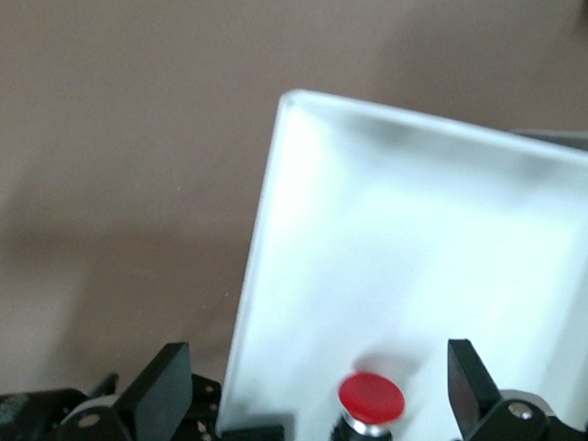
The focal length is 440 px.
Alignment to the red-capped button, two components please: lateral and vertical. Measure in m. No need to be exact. 0.02 meters right, 0.06 meters down
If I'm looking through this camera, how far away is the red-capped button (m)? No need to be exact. 0.24 meters
